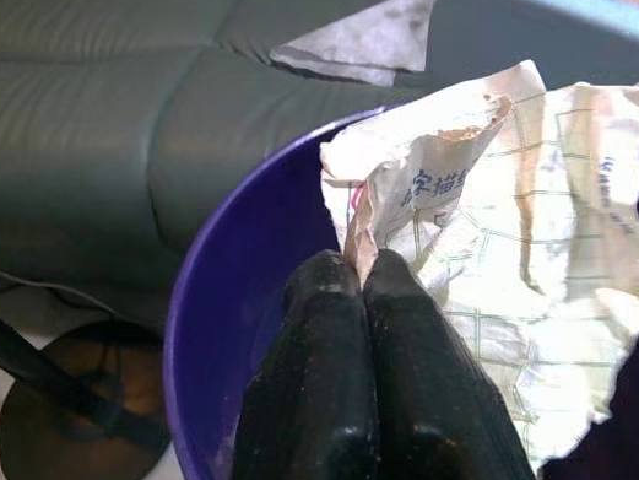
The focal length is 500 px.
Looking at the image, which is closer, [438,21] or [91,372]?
[438,21]

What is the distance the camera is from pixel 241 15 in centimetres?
72.2

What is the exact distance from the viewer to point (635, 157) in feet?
0.48

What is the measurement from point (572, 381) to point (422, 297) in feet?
0.30

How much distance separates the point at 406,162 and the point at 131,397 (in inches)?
33.05

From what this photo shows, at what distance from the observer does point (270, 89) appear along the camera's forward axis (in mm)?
587

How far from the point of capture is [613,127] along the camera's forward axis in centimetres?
14.5

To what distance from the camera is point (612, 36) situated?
262mm

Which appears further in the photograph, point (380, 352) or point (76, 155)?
point (76, 155)

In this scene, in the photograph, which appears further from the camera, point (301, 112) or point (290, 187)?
point (301, 112)

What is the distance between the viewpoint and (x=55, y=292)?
94.7cm

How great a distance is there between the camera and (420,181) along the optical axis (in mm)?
124

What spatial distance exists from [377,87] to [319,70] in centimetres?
8.2

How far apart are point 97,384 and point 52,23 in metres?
0.58

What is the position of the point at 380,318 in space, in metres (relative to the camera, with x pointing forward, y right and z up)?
(0.072, 0.009, -0.011)

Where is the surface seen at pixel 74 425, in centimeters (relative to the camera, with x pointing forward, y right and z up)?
(82.1, -41.0, -30.9)

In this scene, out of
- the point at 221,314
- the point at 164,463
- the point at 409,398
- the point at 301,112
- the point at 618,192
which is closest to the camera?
the point at 409,398

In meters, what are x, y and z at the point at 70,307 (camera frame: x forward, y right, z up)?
(0.937, -0.474, -0.128)

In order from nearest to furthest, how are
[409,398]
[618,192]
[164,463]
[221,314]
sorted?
[409,398] < [618,192] < [221,314] < [164,463]

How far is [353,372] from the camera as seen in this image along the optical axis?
0.201 feet

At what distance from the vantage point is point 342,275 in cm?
8.0

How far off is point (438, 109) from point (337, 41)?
54.8cm

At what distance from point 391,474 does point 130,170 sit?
55.4cm
